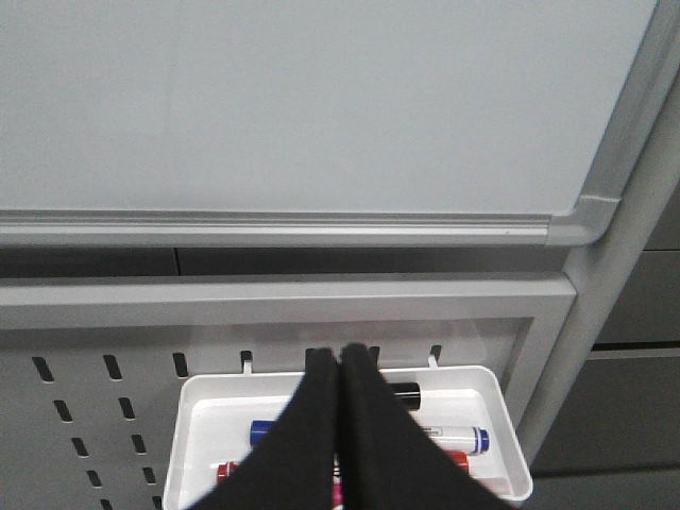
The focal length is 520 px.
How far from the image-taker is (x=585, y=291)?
0.324 m

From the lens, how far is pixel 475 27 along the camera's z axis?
0.245 metres

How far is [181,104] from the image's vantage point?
24.6cm

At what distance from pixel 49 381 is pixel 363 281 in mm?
214

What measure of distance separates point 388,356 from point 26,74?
265mm

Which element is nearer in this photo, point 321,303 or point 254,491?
point 254,491

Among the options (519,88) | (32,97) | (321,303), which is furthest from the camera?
(321,303)

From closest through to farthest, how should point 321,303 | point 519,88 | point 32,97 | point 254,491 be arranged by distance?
1. point 254,491
2. point 32,97
3. point 519,88
4. point 321,303

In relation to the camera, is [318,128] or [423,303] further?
[423,303]

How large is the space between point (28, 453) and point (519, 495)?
33.7 cm

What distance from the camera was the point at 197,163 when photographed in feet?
0.870

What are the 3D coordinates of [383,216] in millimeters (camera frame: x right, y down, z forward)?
(22, -16, 292)

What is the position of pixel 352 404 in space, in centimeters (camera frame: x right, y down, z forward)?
(0.1, 2.7, 8.8)

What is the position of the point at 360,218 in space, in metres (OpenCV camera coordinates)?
(0.009, -0.014, 0.291)

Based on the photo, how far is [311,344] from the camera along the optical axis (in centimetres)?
34.6

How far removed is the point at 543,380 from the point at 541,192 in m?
0.156

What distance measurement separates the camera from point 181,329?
322mm

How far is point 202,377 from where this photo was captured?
0.346m

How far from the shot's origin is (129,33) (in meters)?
0.223

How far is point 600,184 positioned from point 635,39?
7.3 centimetres

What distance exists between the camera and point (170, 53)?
231mm

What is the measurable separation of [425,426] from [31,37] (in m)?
0.308

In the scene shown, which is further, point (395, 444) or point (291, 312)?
point (291, 312)
